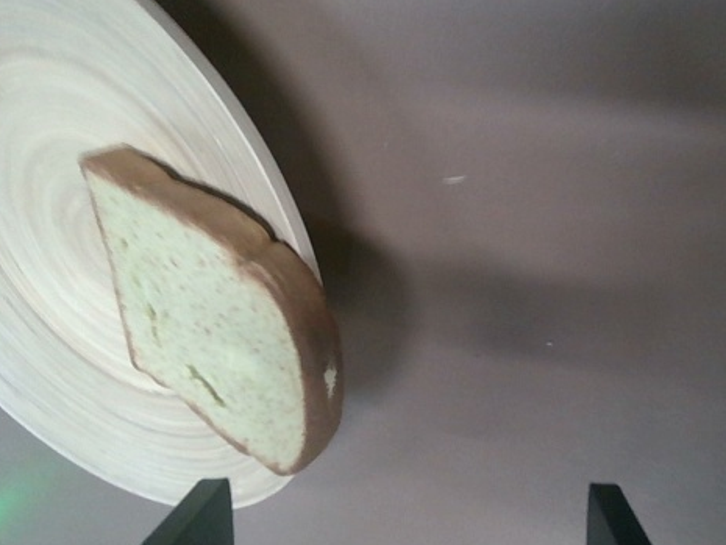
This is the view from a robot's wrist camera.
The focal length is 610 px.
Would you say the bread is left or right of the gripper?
left

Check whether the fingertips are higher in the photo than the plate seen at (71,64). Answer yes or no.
no

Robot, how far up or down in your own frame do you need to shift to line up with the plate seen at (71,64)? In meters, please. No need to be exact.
up: 0.14m

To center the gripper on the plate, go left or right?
left

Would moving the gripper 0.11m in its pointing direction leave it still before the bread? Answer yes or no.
no

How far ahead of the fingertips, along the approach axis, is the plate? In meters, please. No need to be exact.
0.10m

